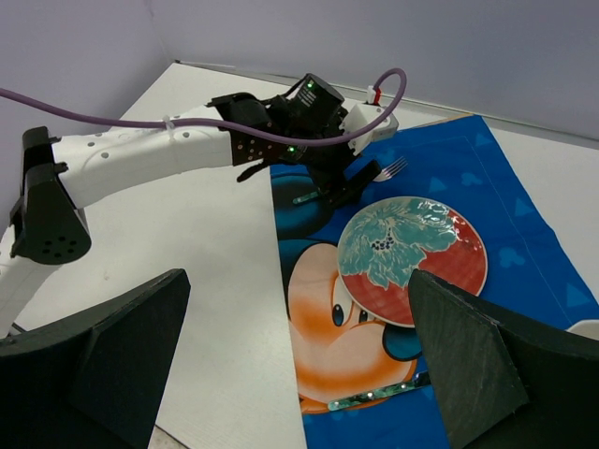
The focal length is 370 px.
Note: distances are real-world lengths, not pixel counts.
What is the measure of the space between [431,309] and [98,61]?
38.28 inches

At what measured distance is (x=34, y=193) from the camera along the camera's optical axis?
0.343 metres

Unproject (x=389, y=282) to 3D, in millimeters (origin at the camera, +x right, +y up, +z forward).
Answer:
(139, -89, 547)

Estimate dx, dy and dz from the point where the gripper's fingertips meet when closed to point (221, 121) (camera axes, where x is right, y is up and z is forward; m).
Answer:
(-0.083, 0.133, 0.257)

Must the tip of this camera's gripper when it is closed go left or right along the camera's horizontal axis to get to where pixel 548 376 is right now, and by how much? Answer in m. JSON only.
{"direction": "right", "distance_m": 0.044}

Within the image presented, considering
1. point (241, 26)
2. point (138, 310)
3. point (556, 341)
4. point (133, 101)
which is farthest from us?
point (133, 101)

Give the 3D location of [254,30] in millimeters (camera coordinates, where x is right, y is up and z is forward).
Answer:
(-94, 428, 814)

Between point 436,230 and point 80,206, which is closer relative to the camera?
point 80,206

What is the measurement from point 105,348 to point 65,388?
0.015 m

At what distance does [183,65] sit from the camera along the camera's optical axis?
0.969m

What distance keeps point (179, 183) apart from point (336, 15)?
445 mm

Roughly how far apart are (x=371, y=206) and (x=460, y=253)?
153 millimetres

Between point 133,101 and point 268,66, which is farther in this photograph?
point 133,101

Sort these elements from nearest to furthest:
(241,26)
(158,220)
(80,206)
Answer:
(80,206) < (158,220) < (241,26)

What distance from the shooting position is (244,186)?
0.708 m

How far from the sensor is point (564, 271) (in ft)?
1.700

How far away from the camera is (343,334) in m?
0.527

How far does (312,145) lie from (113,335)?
1.290 ft

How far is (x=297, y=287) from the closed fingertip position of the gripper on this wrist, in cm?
43.7

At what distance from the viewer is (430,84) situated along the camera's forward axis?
71.8 centimetres

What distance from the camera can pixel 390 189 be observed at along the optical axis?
2.105 feet

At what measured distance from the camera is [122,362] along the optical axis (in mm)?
95

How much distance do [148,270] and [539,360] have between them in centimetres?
65.7

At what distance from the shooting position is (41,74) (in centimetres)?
75.2

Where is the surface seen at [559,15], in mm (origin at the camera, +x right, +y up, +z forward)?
(380, 300, 527)

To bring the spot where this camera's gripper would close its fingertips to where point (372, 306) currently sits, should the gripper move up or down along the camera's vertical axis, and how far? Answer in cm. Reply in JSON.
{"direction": "down", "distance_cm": 9.7}

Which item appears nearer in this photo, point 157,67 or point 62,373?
point 62,373
